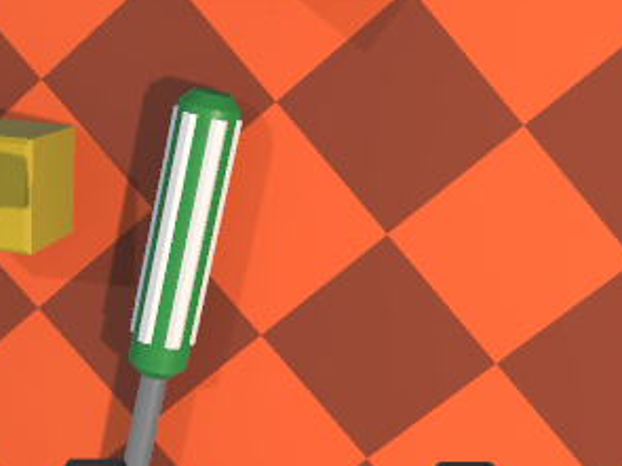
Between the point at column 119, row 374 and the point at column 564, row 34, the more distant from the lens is the point at column 119, row 374.
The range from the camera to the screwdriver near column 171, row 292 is 0.257 m.
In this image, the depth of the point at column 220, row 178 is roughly 0.253 m.
